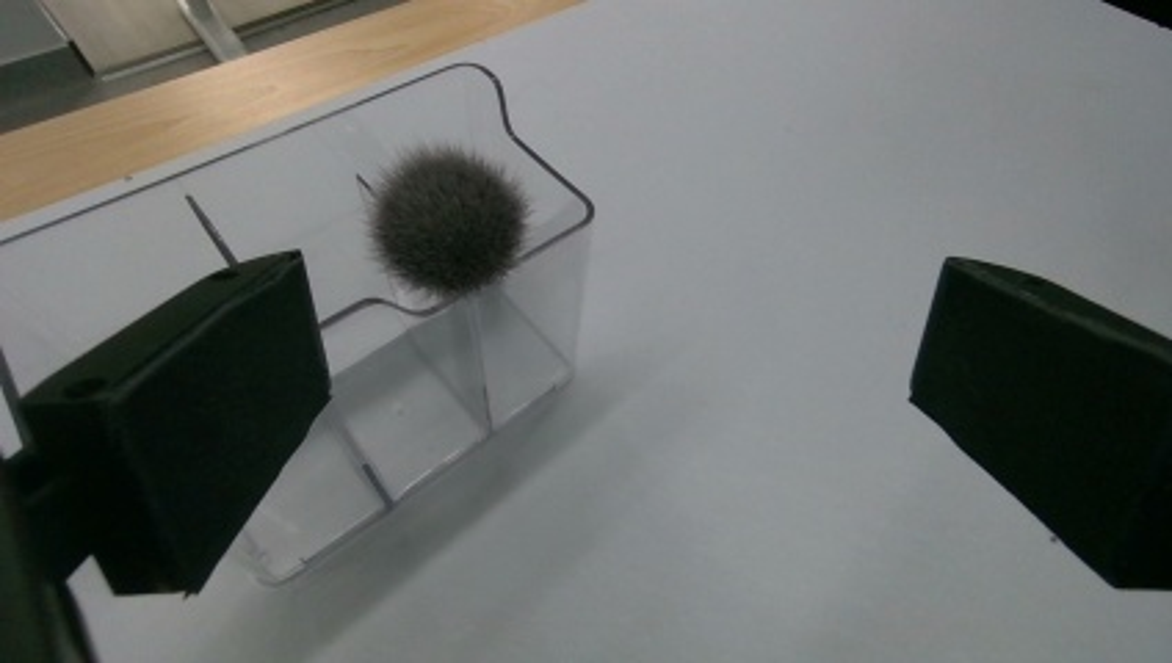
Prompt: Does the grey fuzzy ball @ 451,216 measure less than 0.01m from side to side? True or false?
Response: false

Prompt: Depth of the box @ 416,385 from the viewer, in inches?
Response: approximately 6.9in

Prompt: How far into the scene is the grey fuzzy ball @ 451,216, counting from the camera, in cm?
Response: approximately 10.1cm

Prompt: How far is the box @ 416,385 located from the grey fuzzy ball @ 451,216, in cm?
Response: approximately 8.6cm

